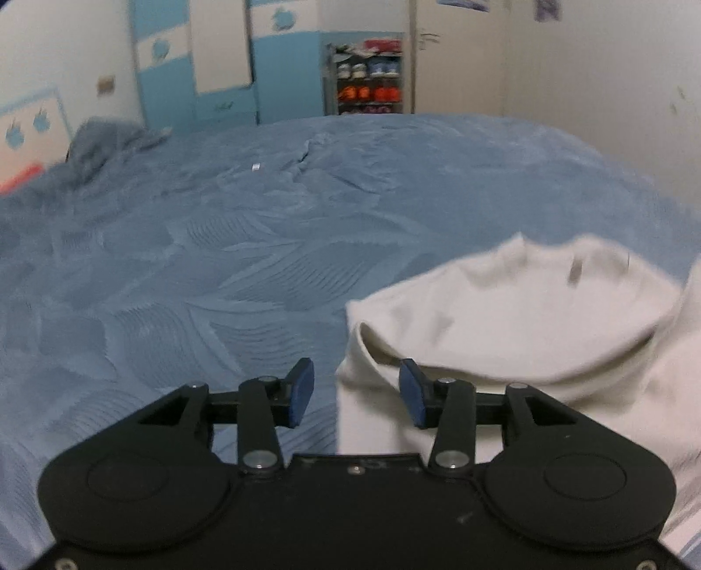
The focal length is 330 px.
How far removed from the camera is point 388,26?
5.831ft

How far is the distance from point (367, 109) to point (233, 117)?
0.915m

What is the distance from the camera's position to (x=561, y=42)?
137.7cm

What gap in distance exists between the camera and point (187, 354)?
0.850 ft

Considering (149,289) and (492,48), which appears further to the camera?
(492,48)

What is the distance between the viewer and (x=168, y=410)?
0.262 ft

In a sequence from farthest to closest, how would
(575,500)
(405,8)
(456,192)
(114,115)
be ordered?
1. (405,8)
2. (114,115)
3. (456,192)
4. (575,500)

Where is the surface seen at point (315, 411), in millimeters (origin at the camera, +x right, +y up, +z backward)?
(-31, -86, -213)

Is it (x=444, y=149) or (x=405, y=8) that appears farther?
(x=405, y=8)

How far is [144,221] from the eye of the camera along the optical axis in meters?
0.471

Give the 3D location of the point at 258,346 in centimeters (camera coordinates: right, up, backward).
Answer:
(-8.7, -5.1, -26.7)

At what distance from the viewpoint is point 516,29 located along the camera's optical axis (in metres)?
1.738

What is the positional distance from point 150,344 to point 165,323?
0.030 meters

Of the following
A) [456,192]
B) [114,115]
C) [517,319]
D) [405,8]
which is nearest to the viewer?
[517,319]

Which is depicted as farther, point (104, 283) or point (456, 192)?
point (456, 192)

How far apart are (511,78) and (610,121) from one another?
3.583 feet

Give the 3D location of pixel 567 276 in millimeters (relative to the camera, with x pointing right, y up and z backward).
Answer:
(219, 11, -298)

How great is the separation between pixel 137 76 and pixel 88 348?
6.788 ft

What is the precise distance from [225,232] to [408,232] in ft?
0.809

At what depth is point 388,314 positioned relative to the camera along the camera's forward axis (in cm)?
27.2

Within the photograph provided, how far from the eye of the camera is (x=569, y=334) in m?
0.244

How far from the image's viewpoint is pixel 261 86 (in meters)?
1.563

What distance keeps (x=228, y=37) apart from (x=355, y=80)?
0.903 meters
